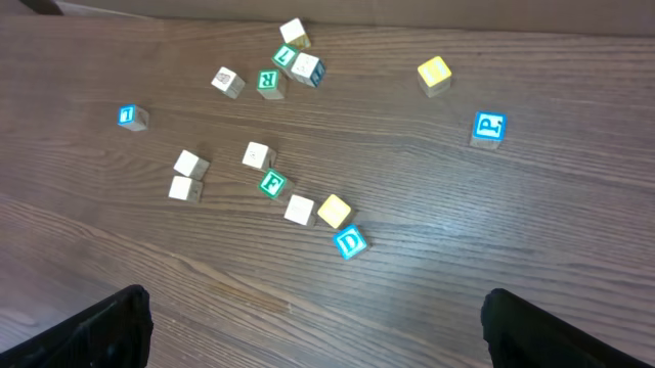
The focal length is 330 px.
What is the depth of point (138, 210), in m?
0.507
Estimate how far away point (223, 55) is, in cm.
52.9
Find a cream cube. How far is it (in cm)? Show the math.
Position in the image: (226, 82)
Opposite edges: (217, 75), (241, 90)
Size in the image = √((241 − 217)² + (90 − 75)²) = 28 px
Real size ≈ 3.9 cm
Distance = focal length × real size / size in the image = 330 × 3.9 / 28 = 46.0 cm
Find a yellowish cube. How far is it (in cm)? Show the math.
Position in the image: (335, 210)
Opposite edges: (323, 202), (344, 219)
Size in the image = √((344 − 323)² + (219 − 202)²) = 27 px
Real size ≈ 3.1 cm
Distance = focal length × real size / size in the image = 330 × 3.1 / 27 = 37.9 cm
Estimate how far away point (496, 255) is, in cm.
35.1
